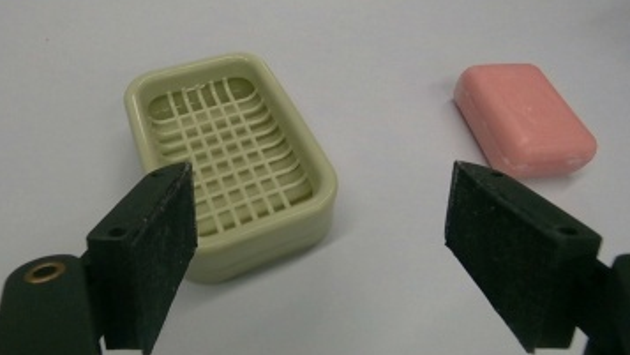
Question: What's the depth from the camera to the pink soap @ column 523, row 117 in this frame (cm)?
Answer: 22.1 cm

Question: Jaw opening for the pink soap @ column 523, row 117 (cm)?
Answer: 8.4 cm

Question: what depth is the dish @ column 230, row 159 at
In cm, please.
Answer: 20.7 cm

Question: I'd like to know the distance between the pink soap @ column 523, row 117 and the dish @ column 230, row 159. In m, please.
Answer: 0.170 m

